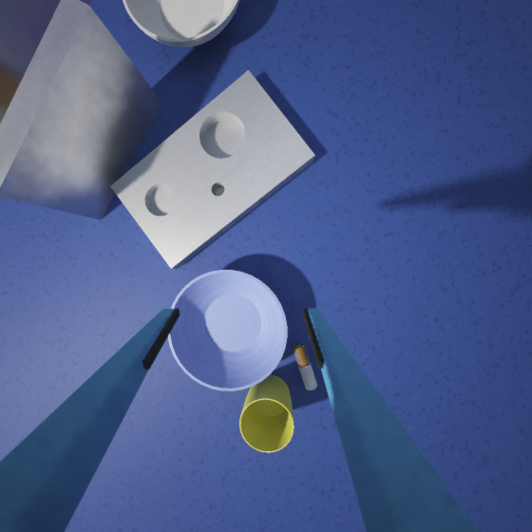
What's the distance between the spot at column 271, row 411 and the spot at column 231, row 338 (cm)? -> 9.8 centimetres
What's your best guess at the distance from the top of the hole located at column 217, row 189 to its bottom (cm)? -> 1.6 centimetres
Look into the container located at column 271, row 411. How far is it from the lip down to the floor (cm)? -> 4.7 centimetres
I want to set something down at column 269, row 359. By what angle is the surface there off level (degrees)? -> 57°
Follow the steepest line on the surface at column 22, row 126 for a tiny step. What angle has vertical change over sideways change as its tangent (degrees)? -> 0°
